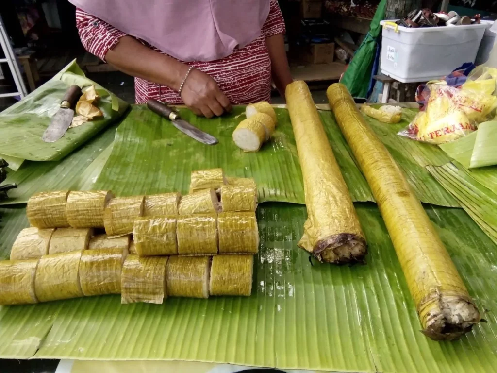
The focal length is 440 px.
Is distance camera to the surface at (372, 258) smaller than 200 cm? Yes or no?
Yes

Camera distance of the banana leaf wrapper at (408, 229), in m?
0.905 m

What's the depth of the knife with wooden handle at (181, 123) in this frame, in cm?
136.3 cm

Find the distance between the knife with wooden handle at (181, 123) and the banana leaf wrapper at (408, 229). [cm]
76.5 cm

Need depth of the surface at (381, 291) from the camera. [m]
0.879 m

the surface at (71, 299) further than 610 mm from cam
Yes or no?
Yes

